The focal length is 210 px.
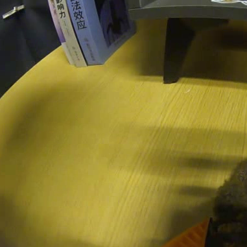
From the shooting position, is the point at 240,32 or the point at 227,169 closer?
the point at 227,169

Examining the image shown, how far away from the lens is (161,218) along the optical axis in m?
0.162

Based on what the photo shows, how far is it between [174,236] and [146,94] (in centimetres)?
19.9

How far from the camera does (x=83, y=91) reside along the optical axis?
1.098 feet

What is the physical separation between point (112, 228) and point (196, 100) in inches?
7.39

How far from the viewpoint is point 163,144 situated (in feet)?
0.703

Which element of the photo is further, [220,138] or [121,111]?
[121,111]

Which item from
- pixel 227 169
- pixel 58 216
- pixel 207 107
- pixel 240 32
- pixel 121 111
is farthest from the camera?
pixel 240 32

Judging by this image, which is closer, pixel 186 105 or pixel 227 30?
pixel 186 105

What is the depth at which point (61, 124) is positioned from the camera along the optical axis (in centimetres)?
29.2

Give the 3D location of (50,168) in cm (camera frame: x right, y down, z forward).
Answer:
(-9.4, 5.6, 24.4)

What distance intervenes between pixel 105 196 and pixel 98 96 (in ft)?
0.547

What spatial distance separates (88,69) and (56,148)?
7.55 inches

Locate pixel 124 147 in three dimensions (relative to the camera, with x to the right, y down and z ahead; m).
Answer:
(0.001, 0.028, 0.228)

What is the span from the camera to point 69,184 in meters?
0.218

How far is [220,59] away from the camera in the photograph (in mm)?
292

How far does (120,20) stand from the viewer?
40.7 centimetres

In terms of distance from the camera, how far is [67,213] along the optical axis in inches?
7.68

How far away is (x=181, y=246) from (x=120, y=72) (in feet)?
0.981

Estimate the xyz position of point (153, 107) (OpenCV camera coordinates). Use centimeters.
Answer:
(3.6, -2.2, 25.8)

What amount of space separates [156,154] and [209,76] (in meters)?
0.149

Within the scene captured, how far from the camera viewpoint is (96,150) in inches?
9.36

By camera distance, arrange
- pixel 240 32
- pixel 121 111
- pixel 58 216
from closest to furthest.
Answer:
pixel 58 216, pixel 121 111, pixel 240 32
